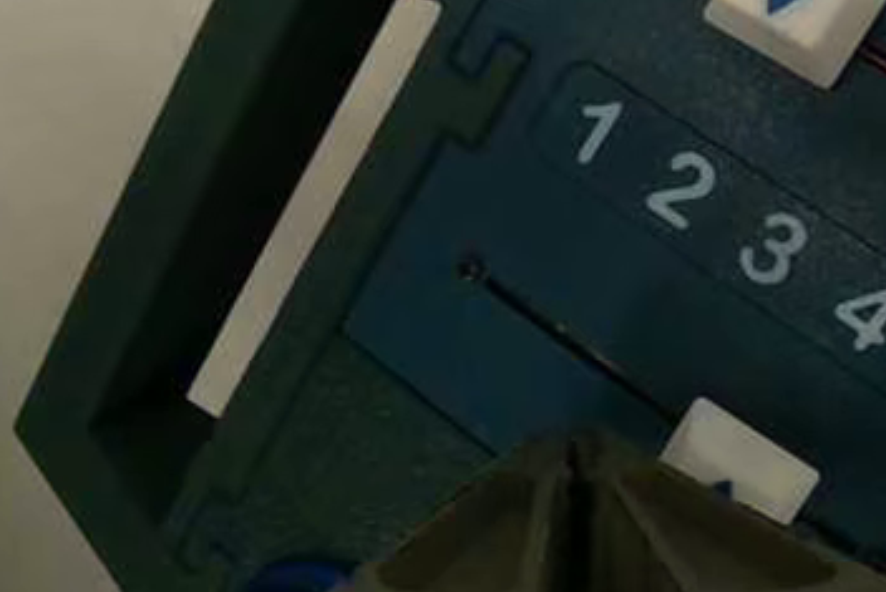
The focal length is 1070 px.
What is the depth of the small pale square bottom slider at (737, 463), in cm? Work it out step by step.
Actual span ≈ 1.9 cm
Edge pixels: (679, 425), (805, 508)
Span in the image = √((805 − 679)² + (508 − 425)²) = 151 px
Depth = focal length × actual span ÷ span in the image = 1070 × 1.9 ÷ 151 = 13.5 cm
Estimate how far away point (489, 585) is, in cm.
9.2
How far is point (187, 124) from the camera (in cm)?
17.7
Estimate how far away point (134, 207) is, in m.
0.183
